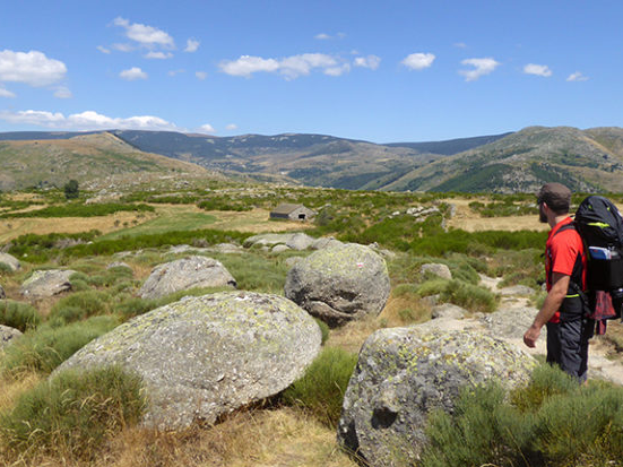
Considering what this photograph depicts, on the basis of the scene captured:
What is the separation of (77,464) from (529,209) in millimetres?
46533

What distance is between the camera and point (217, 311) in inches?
235

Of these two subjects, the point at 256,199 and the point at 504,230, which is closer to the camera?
the point at 504,230

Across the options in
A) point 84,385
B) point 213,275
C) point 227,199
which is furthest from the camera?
point 227,199

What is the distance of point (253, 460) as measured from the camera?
4.68 meters

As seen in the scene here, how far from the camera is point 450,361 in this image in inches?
164

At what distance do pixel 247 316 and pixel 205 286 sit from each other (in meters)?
6.83

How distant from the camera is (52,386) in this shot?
4.90 meters

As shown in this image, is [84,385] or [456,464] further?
[84,385]

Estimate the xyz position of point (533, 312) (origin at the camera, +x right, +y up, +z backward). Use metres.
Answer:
(5.98, -2.13, -11.36)

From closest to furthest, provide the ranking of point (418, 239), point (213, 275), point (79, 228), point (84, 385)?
point (84, 385)
point (213, 275)
point (418, 239)
point (79, 228)

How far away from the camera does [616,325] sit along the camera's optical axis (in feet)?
34.2

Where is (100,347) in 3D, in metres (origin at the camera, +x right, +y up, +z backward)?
(-2.78, -1.50, -5.87)

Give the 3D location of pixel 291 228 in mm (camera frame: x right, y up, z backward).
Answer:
(-2009, 480, -44161)

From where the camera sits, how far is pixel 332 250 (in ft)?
37.0

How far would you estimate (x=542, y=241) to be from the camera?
27000mm

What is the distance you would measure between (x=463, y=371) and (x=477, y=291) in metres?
9.82

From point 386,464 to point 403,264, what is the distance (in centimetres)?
1671

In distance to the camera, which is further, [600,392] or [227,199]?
[227,199]

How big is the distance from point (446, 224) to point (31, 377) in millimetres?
37945

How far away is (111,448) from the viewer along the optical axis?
4.62 metres

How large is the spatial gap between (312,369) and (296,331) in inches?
22.4

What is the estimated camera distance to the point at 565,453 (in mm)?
3092
